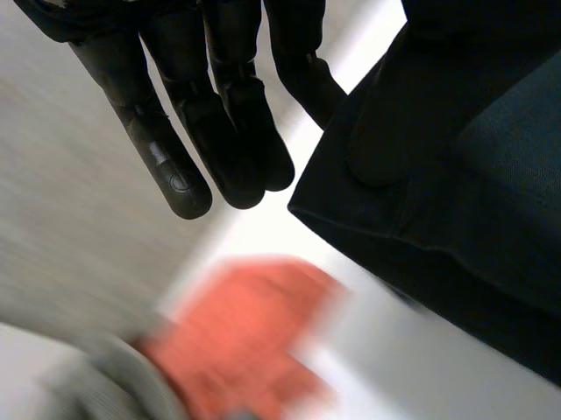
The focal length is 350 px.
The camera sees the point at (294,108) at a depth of 689 mm.
